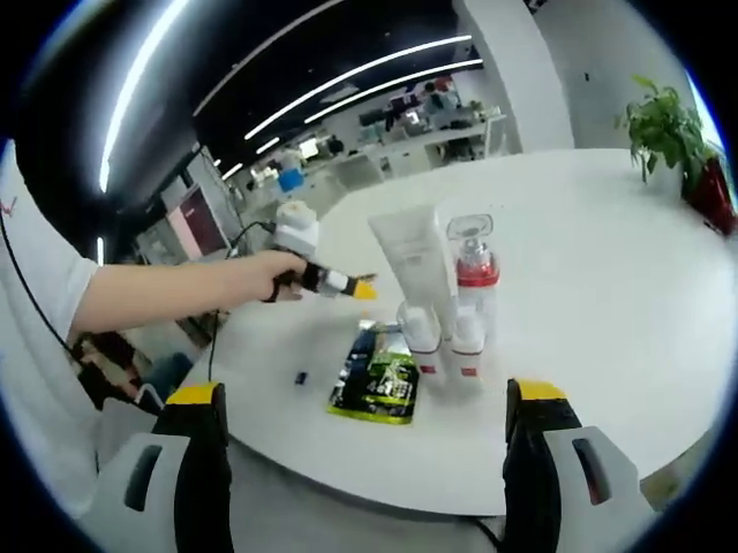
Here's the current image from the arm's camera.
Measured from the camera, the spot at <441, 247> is 0.20 m away.
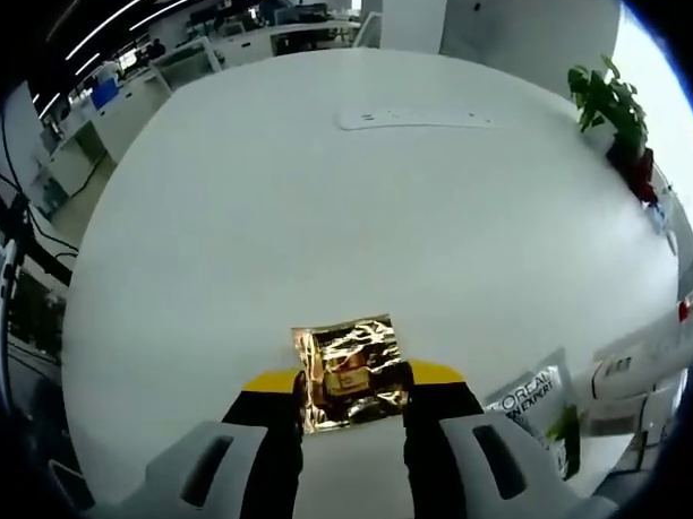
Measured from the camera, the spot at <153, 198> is 0.23 m away.
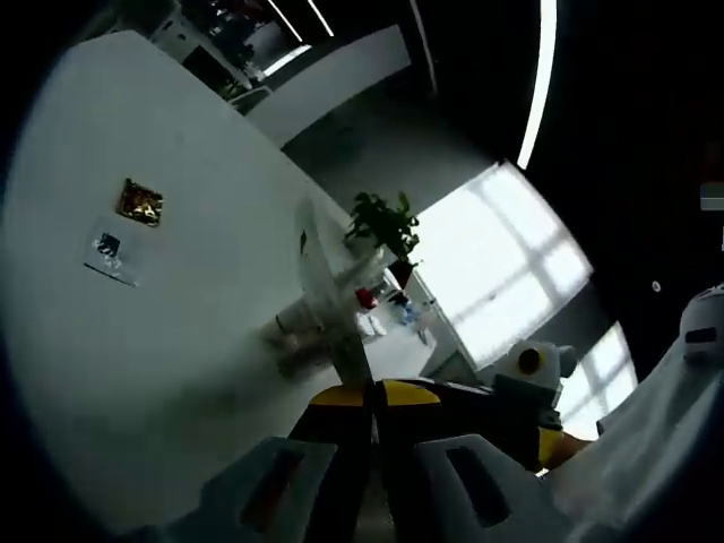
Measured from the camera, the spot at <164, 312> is 0.16 m away.
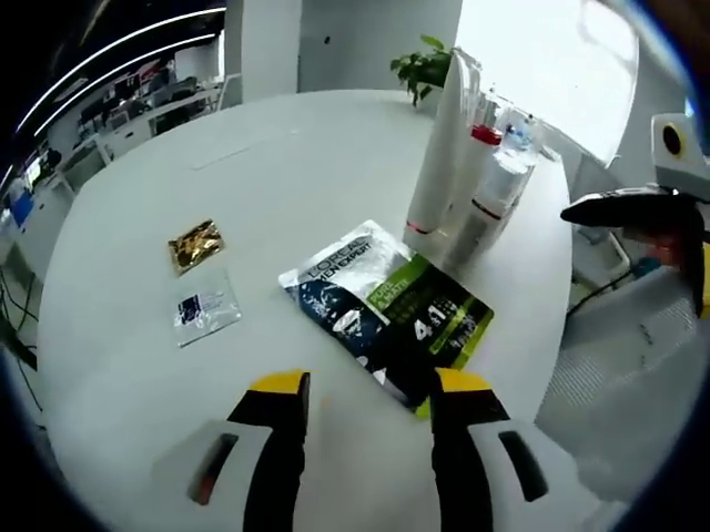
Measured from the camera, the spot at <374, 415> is 0.13 m away.
